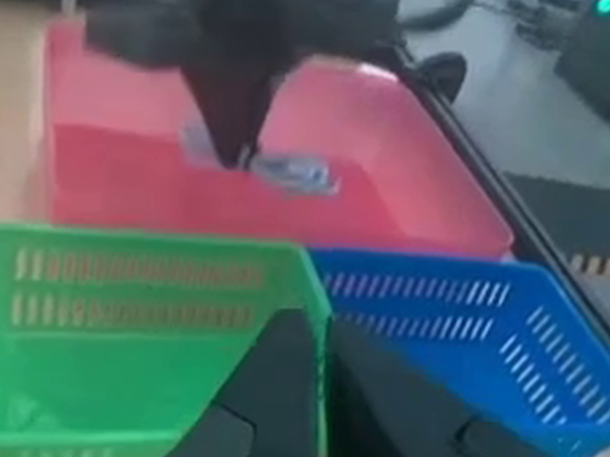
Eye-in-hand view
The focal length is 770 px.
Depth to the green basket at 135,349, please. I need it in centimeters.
approximately 36.4 cm
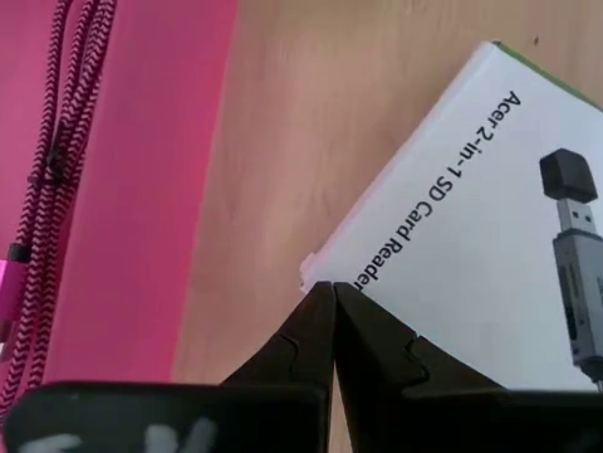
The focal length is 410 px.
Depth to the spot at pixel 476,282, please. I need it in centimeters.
approximately 9.8 cm
